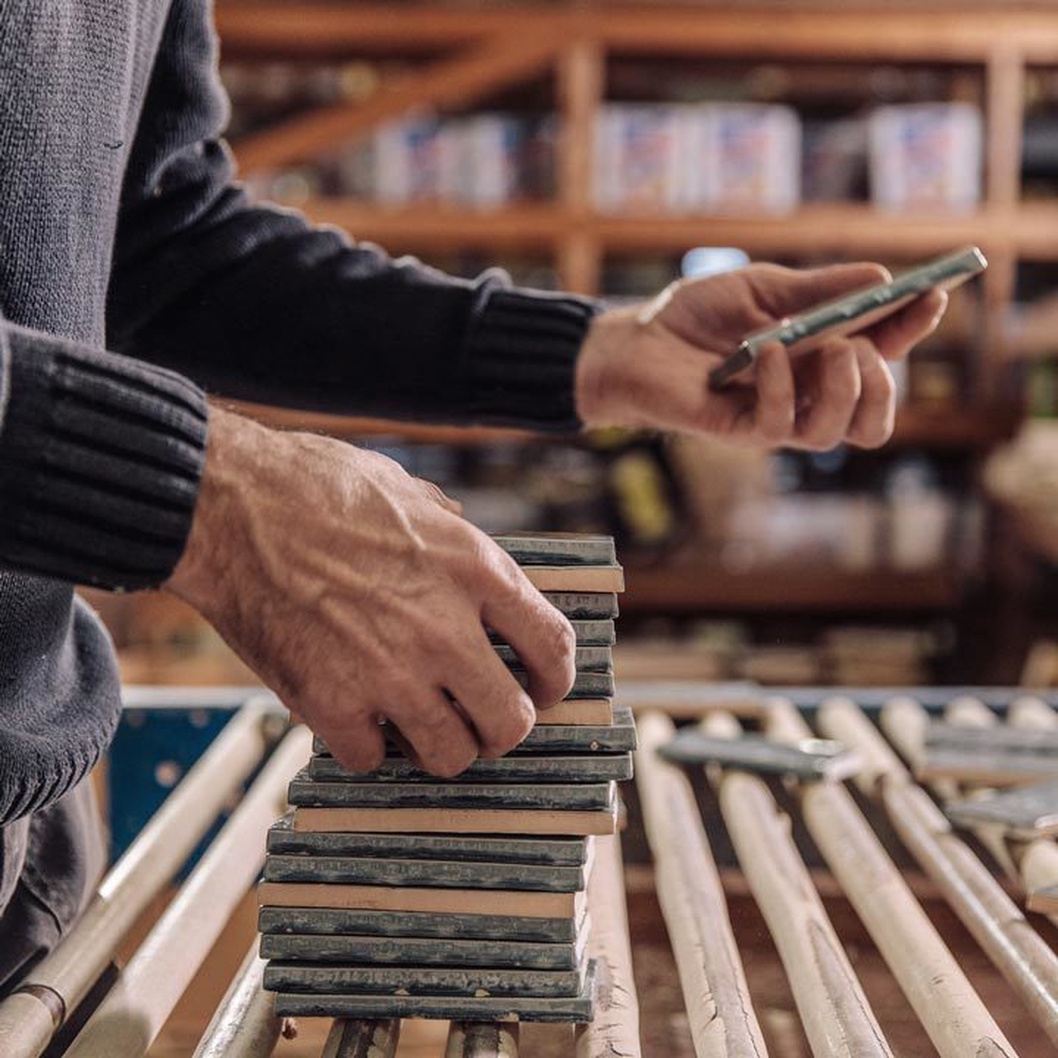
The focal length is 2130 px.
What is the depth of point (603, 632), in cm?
102.8
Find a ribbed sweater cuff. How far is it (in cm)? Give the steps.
Pixel: (526, 359)
Endpoints: (513, 423), (540, 291)
Size in the image = √((540 − 513)² + (423 − 291)²) = 135 px
Actual size ≈ 8.0 cm
Distance from the camera = focal length × actual size ÷ size in the image = 2130 × 8.0 ÷ 135 = 126.2 cm
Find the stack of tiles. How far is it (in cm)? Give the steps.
Pixel: (462, 848)
Endpoints: (334, 1016), (620, 570)
Size in the image = √((620 − 334)² + (1016 − 570)²) = 530 px
Actual size ≈ 25.5 cm
Distance from the camera = focal length × actual size ÷ size in the image = 2130 × 25.5 ÷ 530 = 102.5 cm
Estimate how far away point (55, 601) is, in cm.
104.4
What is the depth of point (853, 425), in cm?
125.9
